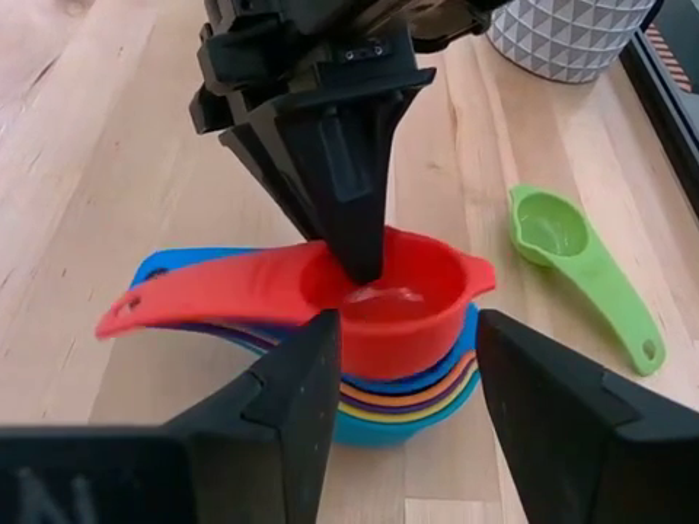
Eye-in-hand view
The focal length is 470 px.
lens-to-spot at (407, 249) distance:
16.4 centimeters.
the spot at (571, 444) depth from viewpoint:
6.8 centimeters.
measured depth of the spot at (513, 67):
42.3 centimeters.
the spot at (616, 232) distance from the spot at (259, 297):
28.2 centimeters.
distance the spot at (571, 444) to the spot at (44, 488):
6.4 centimeters.
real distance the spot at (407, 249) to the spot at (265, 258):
4.9 centimeters.
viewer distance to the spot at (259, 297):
14.9 centimeters.
